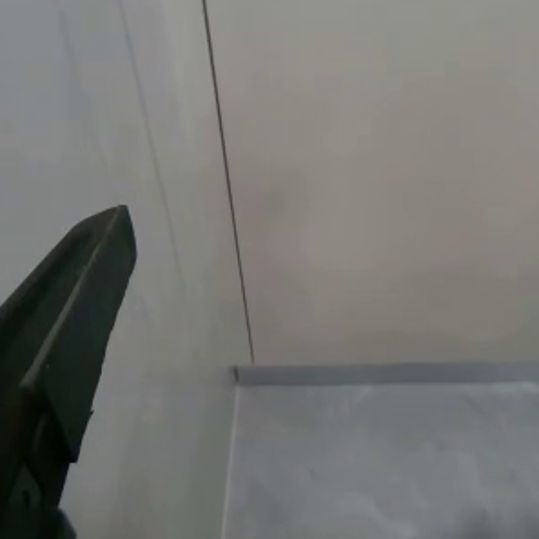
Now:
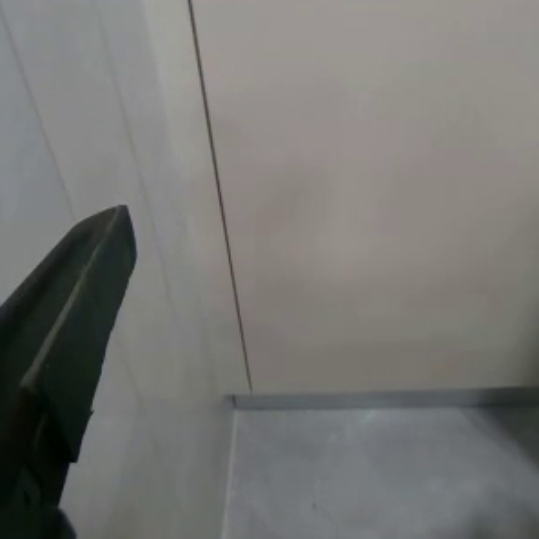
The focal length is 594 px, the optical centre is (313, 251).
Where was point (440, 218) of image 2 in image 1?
[431, 197]
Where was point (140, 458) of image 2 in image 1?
[156, 405]
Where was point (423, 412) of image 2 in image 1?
[419, 390]
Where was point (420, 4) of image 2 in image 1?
out of view
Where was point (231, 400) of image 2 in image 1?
[233, 372]
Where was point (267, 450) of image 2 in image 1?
[270, 426]
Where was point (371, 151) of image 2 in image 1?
[365, 133]
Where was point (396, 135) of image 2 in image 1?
[389, 117]
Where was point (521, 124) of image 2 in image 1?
[504, 106]
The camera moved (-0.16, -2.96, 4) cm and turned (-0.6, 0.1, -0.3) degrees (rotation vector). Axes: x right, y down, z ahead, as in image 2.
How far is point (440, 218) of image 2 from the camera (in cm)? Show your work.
Match in image 1: (431, 197)
Lens distortion: small
With the camera's turn undone = (431, 197) rotated by (0.6, -0.1, 0.3) degrees = (430, 191)
Parallax in y = 191 − 218 = -27 px
Pixels from centre = 191 − 251 = -60 px
Depth = (focal length × move down − pixels from centre × move ahead) ÷ parallax = (594 × (-2.96) − (-60) × 4) ÷ (-27) = (-1758.24 − (-240)) ÷ (-27) = -1518.24 ÷ (-27) = 56.2 cm
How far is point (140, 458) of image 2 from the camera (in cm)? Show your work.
Match in image 1: (156, 405)
Lens distortion: small
With the camera's turn undone = (156, 405) rotated by (0.6, -0.1, 0.3) degrees = (155, 398)
Parallax in y = 398 − 458 = -60 px
Pixels from centre = 398 − 251 = 147 px
Depth = (focal length × move down − pixels from centre × move ahead) ÷ parallax = (594 × (-2.96) − 147 × 4) ÷ (-60) = (-1758.24 − 588) ÷ (-60) = -2346.24 ÷ (-60) = 39.1 cm
